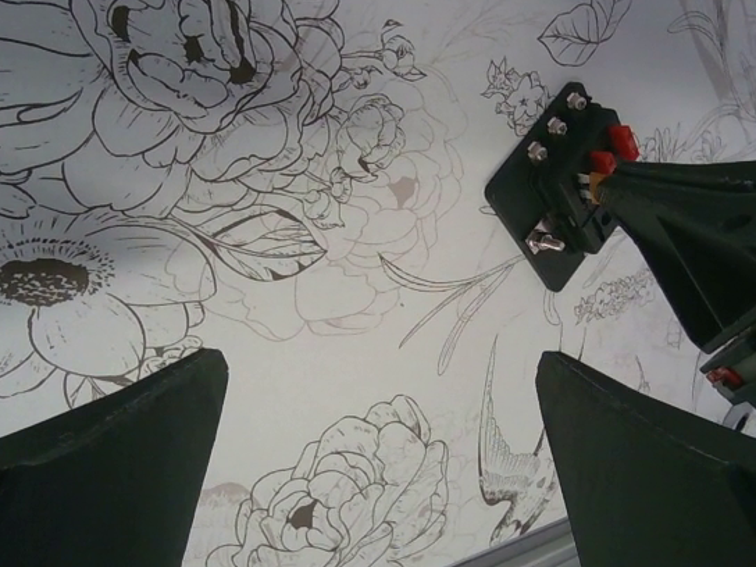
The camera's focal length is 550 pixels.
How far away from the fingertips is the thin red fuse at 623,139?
About 17.5 centimetres.

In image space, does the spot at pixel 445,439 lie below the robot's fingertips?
Yes.

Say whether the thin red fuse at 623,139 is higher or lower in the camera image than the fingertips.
Higher.

